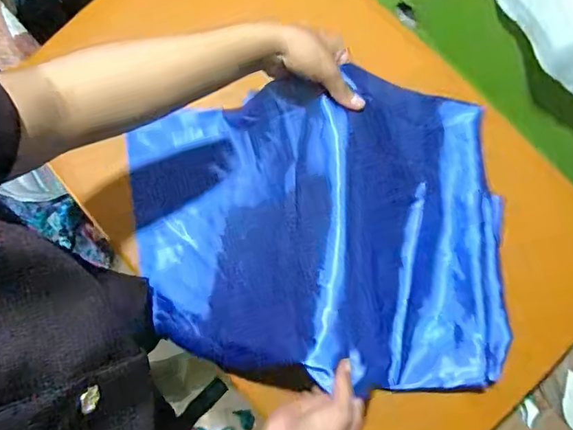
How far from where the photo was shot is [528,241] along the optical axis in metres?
0.641

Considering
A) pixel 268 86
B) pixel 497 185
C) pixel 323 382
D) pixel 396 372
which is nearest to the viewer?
pixel 323 382

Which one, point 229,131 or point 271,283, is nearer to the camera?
point 271,283

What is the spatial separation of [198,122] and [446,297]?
0.375 metres

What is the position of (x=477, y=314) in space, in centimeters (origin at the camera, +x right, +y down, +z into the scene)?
(22.0, 11.6, 60.2)

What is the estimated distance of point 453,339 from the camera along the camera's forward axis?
604 millimetres

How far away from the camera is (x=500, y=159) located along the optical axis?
0.656 meters

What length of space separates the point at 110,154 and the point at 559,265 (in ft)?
1.873

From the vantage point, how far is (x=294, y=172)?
0.559 meters

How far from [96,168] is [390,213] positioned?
375mm

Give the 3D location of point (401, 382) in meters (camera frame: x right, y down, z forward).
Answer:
(0.134, 0.198, 0.605)

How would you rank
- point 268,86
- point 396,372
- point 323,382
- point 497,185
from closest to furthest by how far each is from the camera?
point 323,382 → point 268,86 → point 396,372 → point 497,185

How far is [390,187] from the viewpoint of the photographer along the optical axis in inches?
22.70

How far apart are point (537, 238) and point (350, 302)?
0.915 feet

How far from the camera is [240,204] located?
62.0cm

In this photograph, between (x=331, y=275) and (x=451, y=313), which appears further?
(x=451, y=313)

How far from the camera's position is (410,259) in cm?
60.5

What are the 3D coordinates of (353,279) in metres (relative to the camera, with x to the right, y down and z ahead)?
(0.068, 0.067, 0.525)

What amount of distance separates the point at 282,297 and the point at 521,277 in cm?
30.7

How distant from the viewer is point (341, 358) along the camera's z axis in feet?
1.612

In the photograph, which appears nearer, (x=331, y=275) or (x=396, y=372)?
(x=331, y=275)

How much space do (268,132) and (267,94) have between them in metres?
0.046

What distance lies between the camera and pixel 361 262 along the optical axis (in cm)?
54.6
